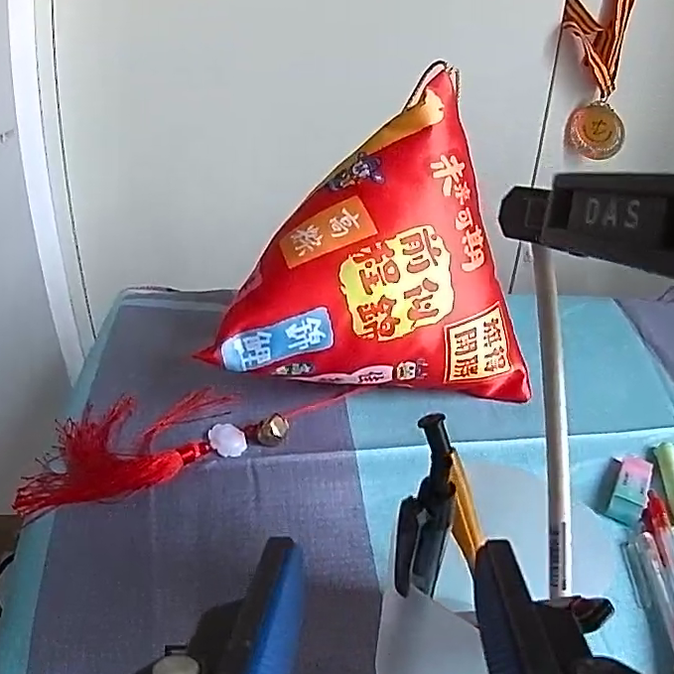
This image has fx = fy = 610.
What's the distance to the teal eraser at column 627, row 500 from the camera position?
Depth: 32.5 cm.
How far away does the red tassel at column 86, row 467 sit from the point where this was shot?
30.5 cm.
